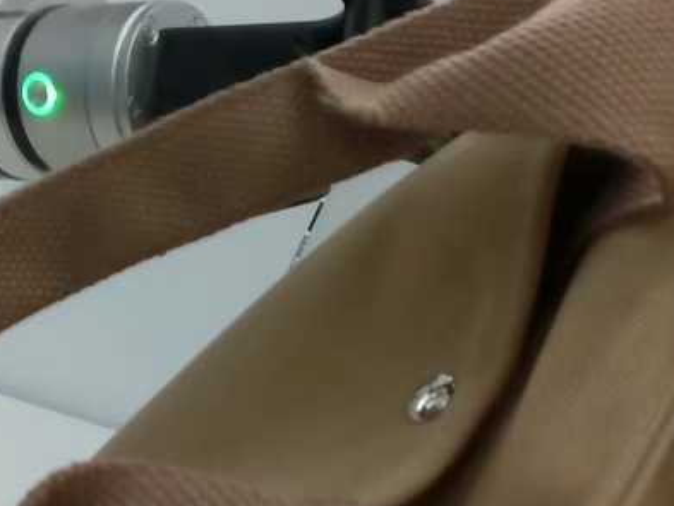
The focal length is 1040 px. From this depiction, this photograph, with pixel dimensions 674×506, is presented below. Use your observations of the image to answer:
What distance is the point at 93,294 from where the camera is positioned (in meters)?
0.887

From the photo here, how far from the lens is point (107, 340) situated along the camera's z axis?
903mm

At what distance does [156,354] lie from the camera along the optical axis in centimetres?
93.4

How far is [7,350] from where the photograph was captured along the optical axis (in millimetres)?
855
